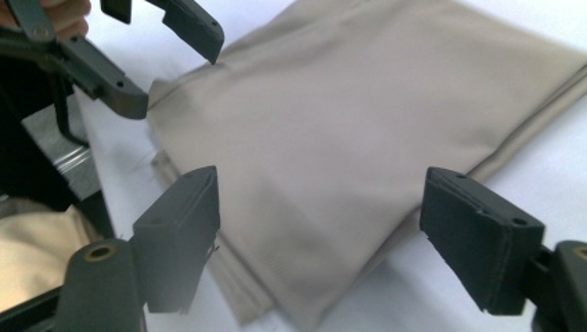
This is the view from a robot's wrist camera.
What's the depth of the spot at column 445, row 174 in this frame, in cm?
About 8.8 centimetres from the camera.
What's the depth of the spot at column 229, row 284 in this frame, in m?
Its depth is about 0.136 metres.
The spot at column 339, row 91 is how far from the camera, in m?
Estimated at 0.183 metres.
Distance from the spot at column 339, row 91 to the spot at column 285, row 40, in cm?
Around 6.2 centimetres.
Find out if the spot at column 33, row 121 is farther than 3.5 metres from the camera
no
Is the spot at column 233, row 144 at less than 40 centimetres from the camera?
yes
